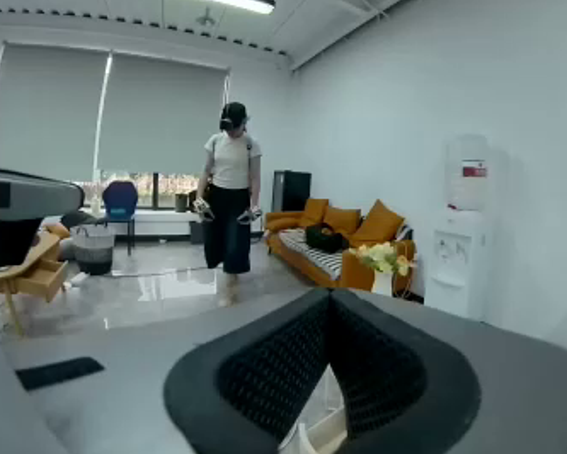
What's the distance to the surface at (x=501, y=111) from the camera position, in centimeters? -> 111 cm.
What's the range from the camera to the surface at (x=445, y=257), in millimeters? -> 1377 mm.
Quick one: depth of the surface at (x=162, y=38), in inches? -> 110 in.
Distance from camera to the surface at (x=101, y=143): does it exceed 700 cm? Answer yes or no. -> No.
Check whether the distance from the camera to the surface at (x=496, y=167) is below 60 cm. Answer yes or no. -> No.
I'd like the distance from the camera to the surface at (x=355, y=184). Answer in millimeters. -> 2558 mm.
